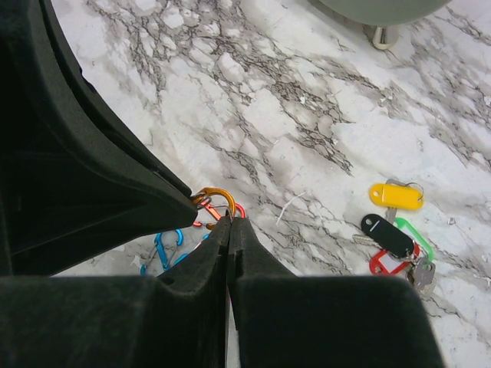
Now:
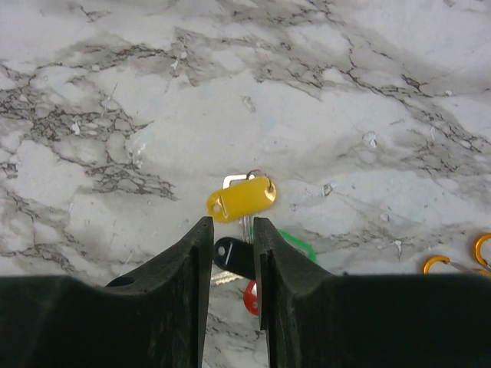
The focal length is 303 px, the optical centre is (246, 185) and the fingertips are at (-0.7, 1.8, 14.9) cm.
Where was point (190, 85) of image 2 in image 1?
[388, 116]
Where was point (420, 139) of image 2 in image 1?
out of view
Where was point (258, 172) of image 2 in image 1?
[417, 185]
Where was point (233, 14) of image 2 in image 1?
[429, 93]
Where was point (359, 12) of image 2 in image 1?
out of view
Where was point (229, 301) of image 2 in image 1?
[359, 259]
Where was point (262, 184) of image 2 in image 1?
[416, 194]
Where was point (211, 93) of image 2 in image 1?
[399, 127]
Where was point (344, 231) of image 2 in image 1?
[454, 253]
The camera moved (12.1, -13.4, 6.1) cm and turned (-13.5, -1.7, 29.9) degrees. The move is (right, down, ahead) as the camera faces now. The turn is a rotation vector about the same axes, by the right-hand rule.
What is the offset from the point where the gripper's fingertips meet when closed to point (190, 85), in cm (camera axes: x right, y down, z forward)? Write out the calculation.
In image 1: (388, 116)
Lens distortion: small
With the camera's turn undone = (388, 116) rotated by (13.5, 1.7, -29.9) degrees = (336, -39)
Parallax in x = 336 − 190 = 146 px
Pixels from centre = 336 − 246 = 90 px
Depth = (focal length × move right − pixels from centre × move ahead) / parallax = (303 × 12.1 − 90 × 6.1) / 146 = (3666.3 − 549) / 146 = 3117.3 / 146 = 21.4 cm
Right of the camera = (x − centre x) × depth / focal length = (190 − 246) × 21.4 / 303 = -4.0 cm
Down from the camera = (y − centre y) × depth / focal length = (85 − 185) × 21.4 / 303 = -7.1 cm
Offset = (right, down, depth) − fingertips = (-4.0, -7.1, 21.4) − (-0.7, 1.8, 14.9) = (-3.3, -8.9, 6.5) cm
Would closing now pinch that exact spot? no
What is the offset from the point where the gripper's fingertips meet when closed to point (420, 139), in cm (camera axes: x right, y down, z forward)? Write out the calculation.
In image 1: out of view, so can't triangulate
Depth by eye ≈ 19.9 cm
Right of the camera = (x − centre x) × depth / focal length = (420 − 246) × 19.9 / 303 = 11.4 cm
Down from the camera = (y − centre y) × depth / focal length = (139 − 185) × 19.9 / 303 = -3.0 cm
Offset = (right, down, depth) − fingertips = (11.4, -3.0, 19.9) − (-0.7, 1.8, 14.9) = (12.1, -4.8, 5.0) cm
Would closing now pinch that exact spot? no
